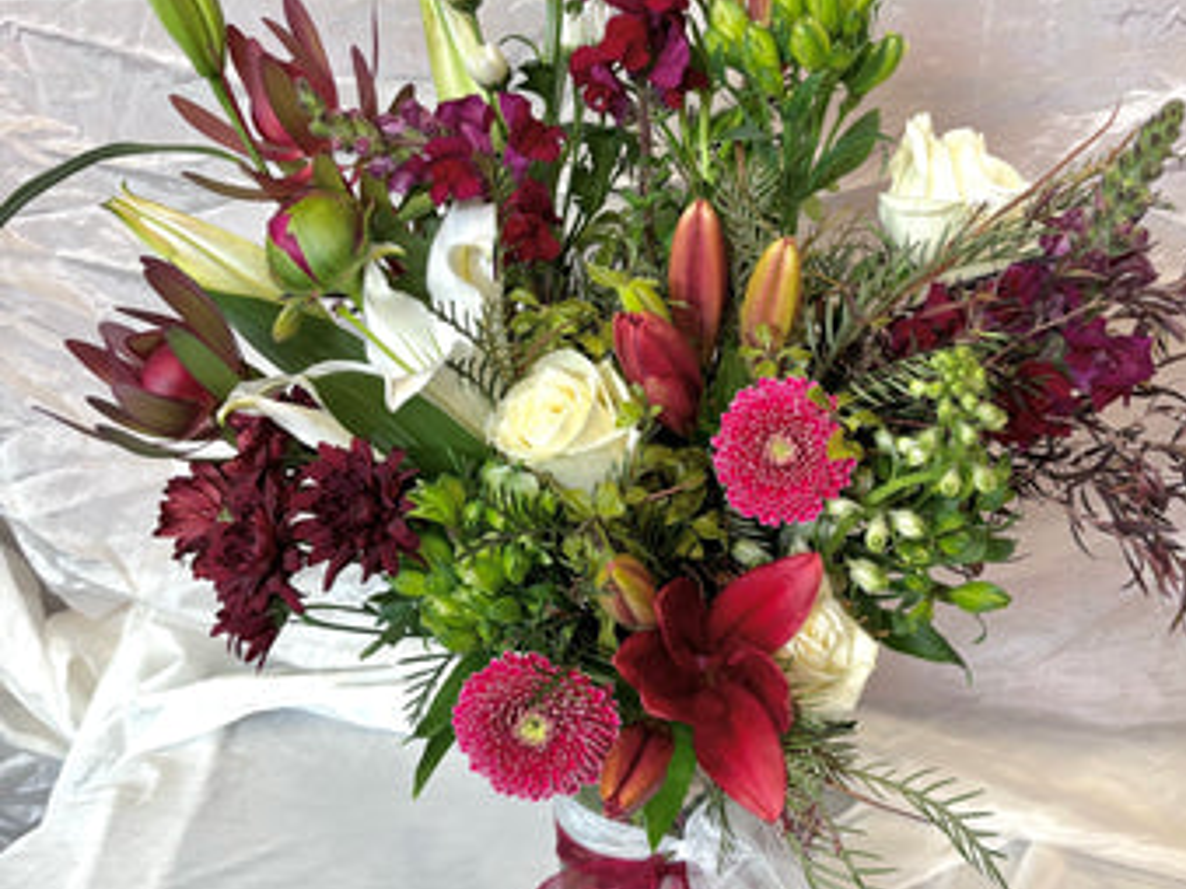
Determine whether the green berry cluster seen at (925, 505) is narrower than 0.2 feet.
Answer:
No
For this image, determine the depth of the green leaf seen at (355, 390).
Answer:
5.0 feet
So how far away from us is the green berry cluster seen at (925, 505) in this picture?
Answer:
4.9 feet
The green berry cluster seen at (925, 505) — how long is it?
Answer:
0.6 feet
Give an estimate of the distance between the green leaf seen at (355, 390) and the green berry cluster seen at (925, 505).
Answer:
1.1 feet
